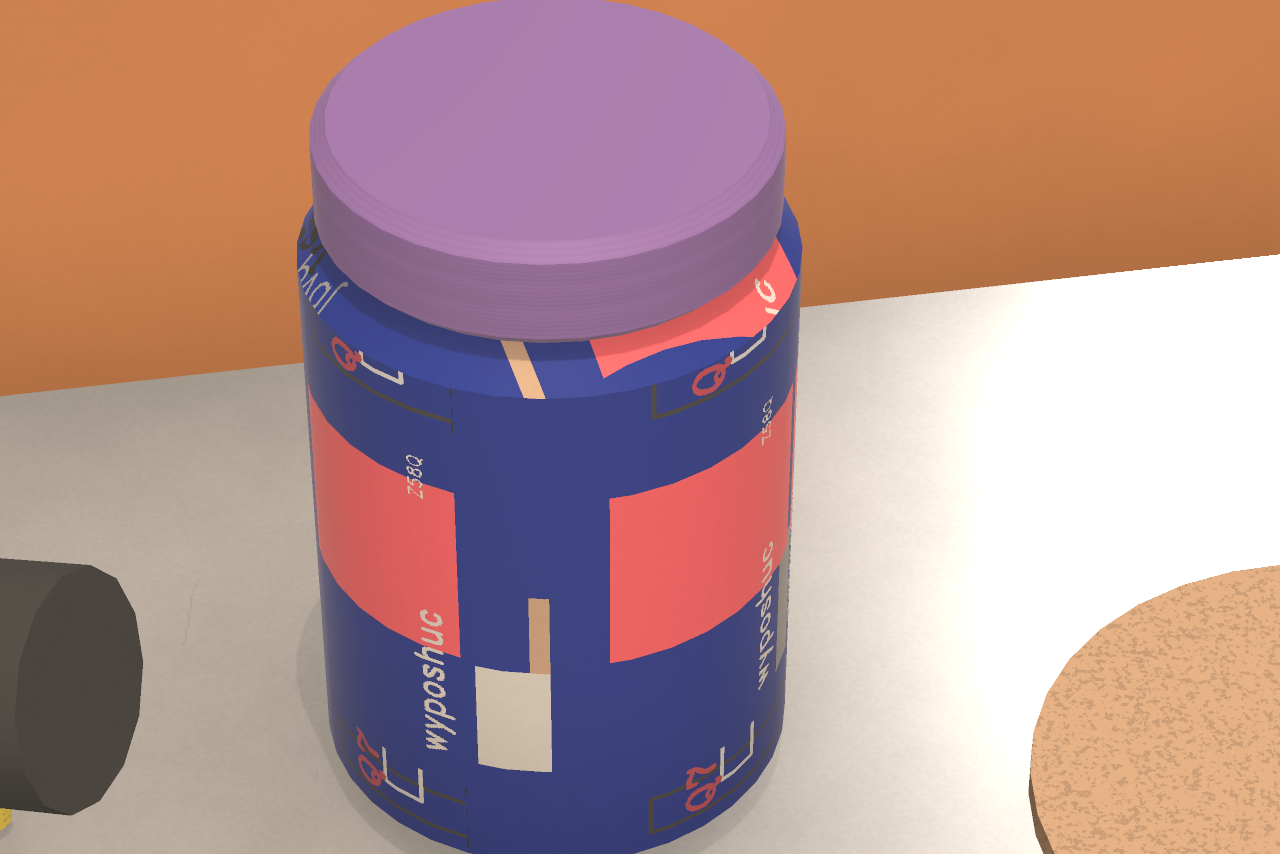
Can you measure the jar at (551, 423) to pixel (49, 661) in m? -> 0.131 meters
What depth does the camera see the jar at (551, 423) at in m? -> It's roughly 0.424 meters from the lens.
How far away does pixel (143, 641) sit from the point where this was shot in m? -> 0.514 meters or so.
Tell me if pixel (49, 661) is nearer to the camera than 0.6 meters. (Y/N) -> Y
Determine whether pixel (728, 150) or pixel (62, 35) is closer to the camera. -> Pixel (728, 150) is nearer the lens.
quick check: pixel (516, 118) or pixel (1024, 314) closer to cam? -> It's pixel (516, 118).
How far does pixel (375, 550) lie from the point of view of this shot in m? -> 0.448 meters from the camera.
